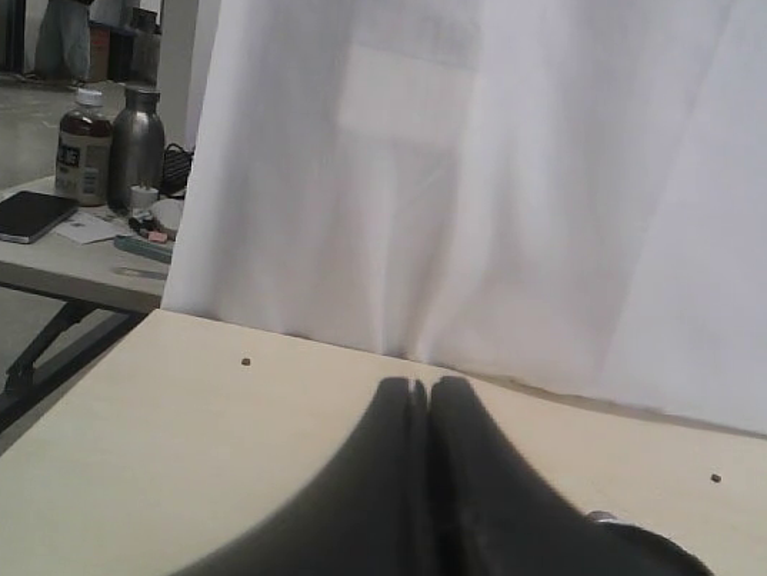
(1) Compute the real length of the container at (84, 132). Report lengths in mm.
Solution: 164mm
